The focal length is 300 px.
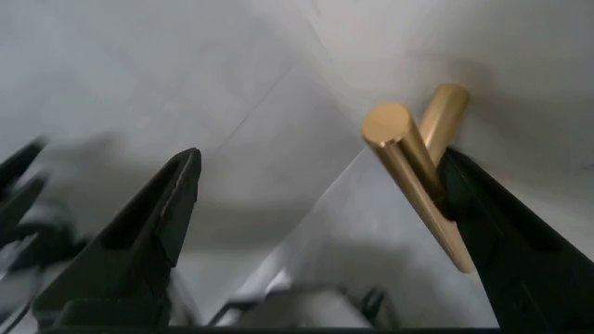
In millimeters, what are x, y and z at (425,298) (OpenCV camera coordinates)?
(273, 281, 645)

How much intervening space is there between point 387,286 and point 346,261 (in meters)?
0.122

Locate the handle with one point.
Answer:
(419, 176)

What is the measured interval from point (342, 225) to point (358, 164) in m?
0.175

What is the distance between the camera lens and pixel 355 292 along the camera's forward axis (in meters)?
0.739

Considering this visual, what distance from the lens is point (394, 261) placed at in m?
0.713

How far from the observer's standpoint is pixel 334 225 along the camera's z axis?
85.3 cm

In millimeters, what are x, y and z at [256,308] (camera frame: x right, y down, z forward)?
(-87, 303, 645)

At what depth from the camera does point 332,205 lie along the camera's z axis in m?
0.870

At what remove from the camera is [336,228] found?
2.776 ft

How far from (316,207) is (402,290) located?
301mm

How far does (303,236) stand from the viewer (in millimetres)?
892

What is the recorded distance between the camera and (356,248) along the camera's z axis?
2.574 feet

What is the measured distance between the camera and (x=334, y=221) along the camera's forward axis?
86.0cm
